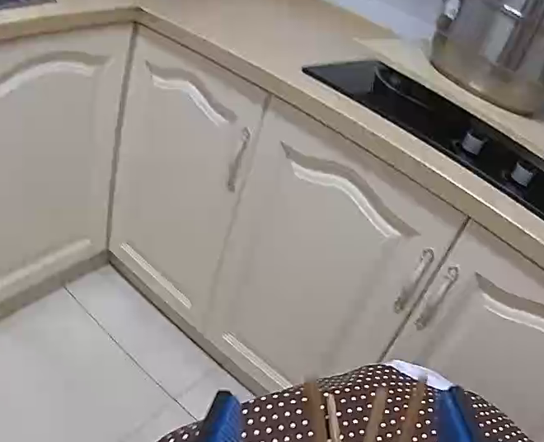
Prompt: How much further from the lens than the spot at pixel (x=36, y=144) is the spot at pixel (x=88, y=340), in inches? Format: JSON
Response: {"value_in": 9.1}

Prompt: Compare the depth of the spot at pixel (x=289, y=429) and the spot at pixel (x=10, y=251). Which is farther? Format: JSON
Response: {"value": "spot at pixel (x=10, y=251)"}

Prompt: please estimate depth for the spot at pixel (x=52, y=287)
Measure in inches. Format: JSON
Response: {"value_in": 52.5}

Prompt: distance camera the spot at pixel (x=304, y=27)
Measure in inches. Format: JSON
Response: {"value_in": 46.0}

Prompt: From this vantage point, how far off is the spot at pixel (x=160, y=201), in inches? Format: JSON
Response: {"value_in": 47.5}

